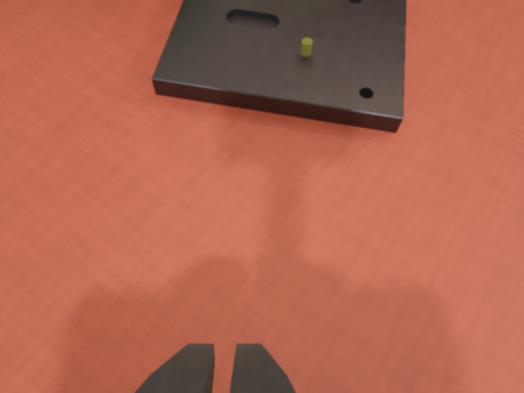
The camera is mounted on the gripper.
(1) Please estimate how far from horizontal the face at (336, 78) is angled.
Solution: 0°.
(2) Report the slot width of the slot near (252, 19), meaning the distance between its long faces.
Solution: 1.2 centimetres.
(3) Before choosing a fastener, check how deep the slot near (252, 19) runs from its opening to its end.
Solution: 0.3 centimetres.
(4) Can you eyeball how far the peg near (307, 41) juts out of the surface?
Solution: 0.7 centimetres.
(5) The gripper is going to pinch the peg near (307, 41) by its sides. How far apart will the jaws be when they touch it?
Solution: 0.5 centimetres.
